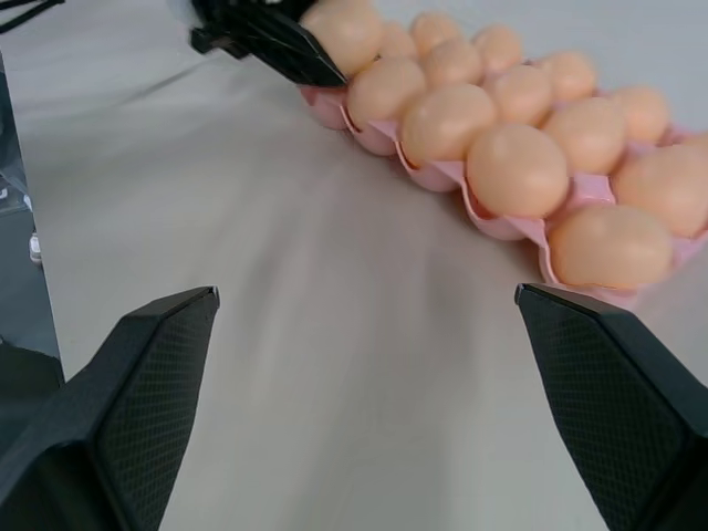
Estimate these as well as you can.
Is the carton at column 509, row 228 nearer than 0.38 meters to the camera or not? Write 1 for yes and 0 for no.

1

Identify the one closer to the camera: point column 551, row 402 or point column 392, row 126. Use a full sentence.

Looking at point column 551, row 402 and point column 392, row 126, the camera sits closer to point column 551, row 402.

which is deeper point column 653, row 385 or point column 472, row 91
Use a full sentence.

Between point column 653, row 385 and point column 472, row 91, the object deeper in the scene is point column 472, row 91.

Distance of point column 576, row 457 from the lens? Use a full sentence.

From the viewpoint of this photo, point column 576, row 457 is 0.079 meters away.

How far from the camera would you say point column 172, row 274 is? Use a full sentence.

The range from the camera to point column 172, row 274 is 0.212 meters.

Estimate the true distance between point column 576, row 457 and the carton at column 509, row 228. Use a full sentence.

The distance from point column 576, row 457 to the carton at column 509, row 228 is 0.126 meters.

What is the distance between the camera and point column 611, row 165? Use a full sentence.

Looking through the camera, point column 611, row 165 is about 0.198 meters away.

